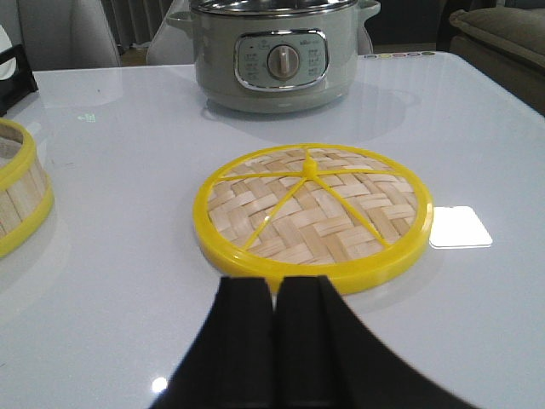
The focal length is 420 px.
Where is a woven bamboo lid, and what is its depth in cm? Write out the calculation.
Position in the image: (343, 213)
Edge pixels: (193, 213), (430, 222)
Size in the image = √((430 − 193)² + (222 − 213)²) = 237 px
Actual size ≈ 20.8 cm
Depth = focal length × actual size / size in the image = 420 × 20.8 / 237 = 36.9 cm
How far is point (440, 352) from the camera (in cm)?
27.8
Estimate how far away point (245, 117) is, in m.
0.61
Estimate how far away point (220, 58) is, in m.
0.56
